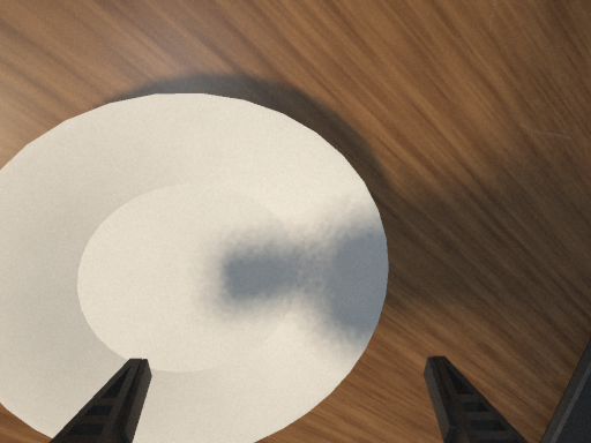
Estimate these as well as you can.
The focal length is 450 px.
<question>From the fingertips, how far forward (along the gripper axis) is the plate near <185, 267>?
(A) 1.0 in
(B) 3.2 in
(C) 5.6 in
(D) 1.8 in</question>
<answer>D</answer>
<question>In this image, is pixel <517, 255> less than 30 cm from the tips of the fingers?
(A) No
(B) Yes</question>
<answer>B</answer>
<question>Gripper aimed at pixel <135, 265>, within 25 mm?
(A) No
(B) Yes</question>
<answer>A</answer>
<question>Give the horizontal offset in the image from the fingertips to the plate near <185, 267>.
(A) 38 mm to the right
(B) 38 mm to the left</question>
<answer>B</answer>
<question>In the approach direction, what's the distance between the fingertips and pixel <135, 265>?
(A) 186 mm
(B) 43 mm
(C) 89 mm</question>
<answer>B</answer>
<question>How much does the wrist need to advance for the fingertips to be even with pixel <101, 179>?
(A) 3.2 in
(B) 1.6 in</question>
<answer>B</answer>
